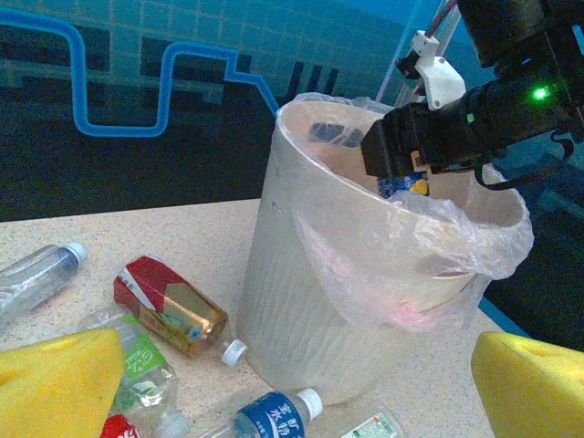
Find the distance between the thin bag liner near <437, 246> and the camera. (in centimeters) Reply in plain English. Seen from the camera, the thin bag liner near <437, 246> lies at a depth of 25.6 cm.
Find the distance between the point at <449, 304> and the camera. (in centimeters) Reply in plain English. Seen from the camera, the point at <449, 304> lies at a depth of 31.2 cm.
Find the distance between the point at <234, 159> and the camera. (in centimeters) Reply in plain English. Seen from the camera, the point at <234, 159> lies at a depth of 69.0 cm.
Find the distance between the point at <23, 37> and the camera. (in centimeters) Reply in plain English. Seen from the camera, the point at <23, 37> lies at a depth of 42.1 cm.
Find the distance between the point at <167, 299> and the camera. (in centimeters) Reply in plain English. Seen from the camera, the point at <167, 299> lies at a depth of 42.3 cm.
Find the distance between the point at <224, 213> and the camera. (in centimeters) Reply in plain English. Seen from the camera, the point at <224, 213> lies at a depth of 70.6 cm.
